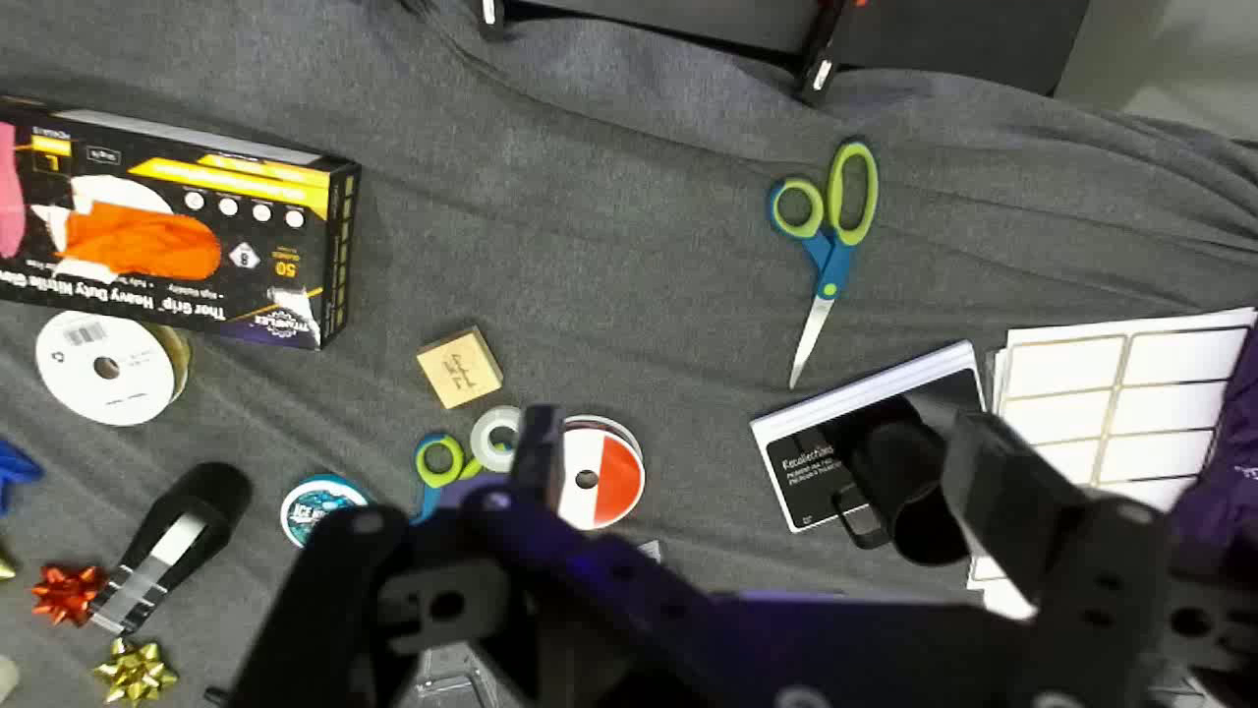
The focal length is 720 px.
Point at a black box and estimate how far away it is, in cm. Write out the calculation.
Pixel: (185, 234)
Edge pixels: (154, 322), (187, 129)
Size in the image = sqrt((187 - 154)**2 + (322 - 129)**2) = 196 px
Physical size ~ 13.4 cm
Depth = focal length * physical size / size in the image = 720 * 13.4 / 196 = 49.2 cm
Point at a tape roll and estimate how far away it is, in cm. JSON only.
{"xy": [111, 360], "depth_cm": 55.7}
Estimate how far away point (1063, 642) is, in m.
0.079
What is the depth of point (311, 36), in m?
0.490
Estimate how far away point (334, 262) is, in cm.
51.6
